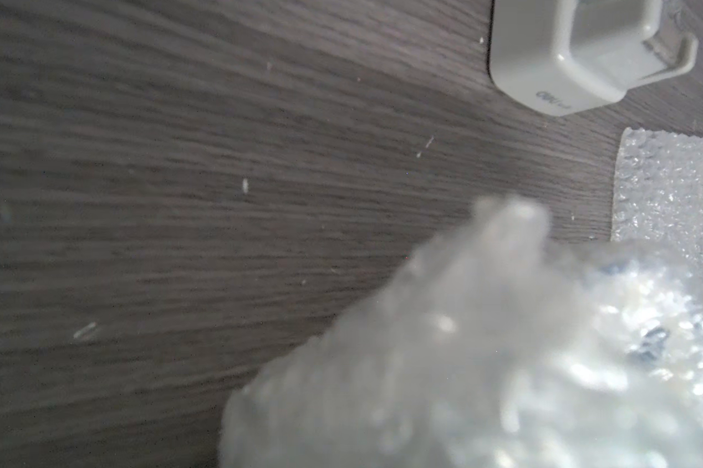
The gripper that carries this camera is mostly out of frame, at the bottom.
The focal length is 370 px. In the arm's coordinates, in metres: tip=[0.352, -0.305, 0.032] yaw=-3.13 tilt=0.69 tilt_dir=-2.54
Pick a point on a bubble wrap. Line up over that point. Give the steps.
Bubble wrap: pixel (689, 183)
Going straight down, the gripper lands at: (319, 426)
Offset right in the image ≈ 0.259 m
Offset up in the image ≈ 0.069 m
Image right, in the arm's axes = (cos(yaw), sin(yaw)) = (cos(-3.13), sin(-3.13)) = (-1.000, -0.012)
Image up, in the arm's axes = (-sin(yaw), cos(yaw)) = (0.012, -1.000)
Move = offset right × image right + offset up × image up = 0.259 × (-1.000, -0.012) + 0.069 × (0.012, -1.000) = (-0.258, -0.072) m
Target = tip + move = (0.352, -0.305) + (-0.258, -0.072) = (0.094, -0.377) m
Length of the move = √((-0.258)² + (-0.072)²) = 0.268 m
Already lined up (within 0.02 m)? 0.268 ≥ 0.02, so no
